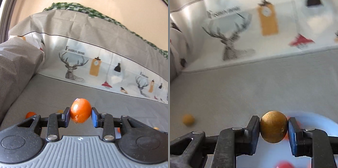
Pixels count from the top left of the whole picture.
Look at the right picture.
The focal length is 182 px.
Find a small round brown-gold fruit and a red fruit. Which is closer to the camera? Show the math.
Small round brown-gold fruit: at (273, 126), depth ≈ 12.8 cm
Red fruit: at (283, 165), depth ≈ 22.6 cm
Comparison: 12.8 < 22.6
Closer: small round brown-gold fruit
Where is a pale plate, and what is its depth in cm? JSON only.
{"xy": [324, 122], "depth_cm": 28.3}
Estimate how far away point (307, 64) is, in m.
0.480
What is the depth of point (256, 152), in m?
0.283
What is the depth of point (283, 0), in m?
0.585
